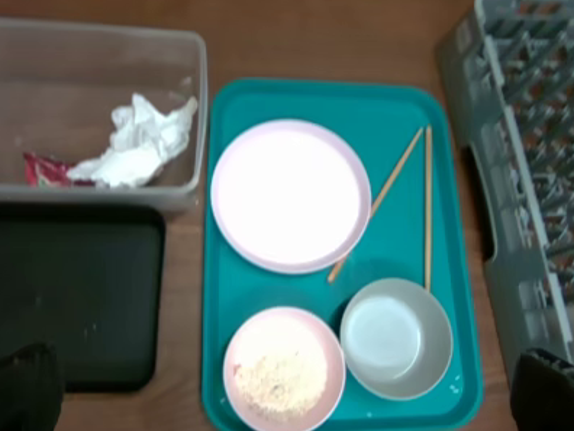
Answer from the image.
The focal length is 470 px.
Question: Determine the physical width of the small pinkish-white round plate @ (290, 179).
[1] 18.5 cm
[2] 32.3 cm
[3] 98.2 cm
[4] 56.3 cm
Answer: 1

Question: How far does the camera sit from the bowl @ (396, 331)?
[1] 32.5 cm
[2] 52.5 cm
[3] 84.8 cm
[4] 20.2 cm
Answer: 2

Question: How far is the small pinkish-white round plate @ (290, 179) from where the picture was taken?
[1] 601.9 cm
[2] 56.8 cm
[3] 274.0 cm
[4] 124.7 cm
Answer: 2

